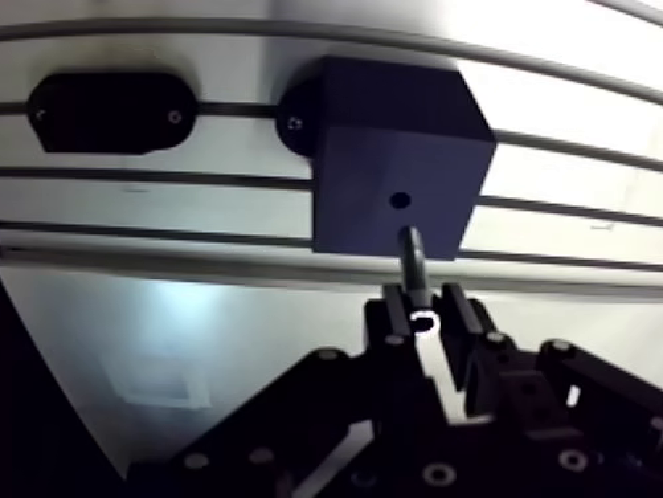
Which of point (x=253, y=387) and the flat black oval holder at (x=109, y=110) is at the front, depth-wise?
The flat black oval holder at (x=109, y=110)
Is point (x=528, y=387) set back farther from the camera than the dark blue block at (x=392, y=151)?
No
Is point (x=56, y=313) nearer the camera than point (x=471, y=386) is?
No
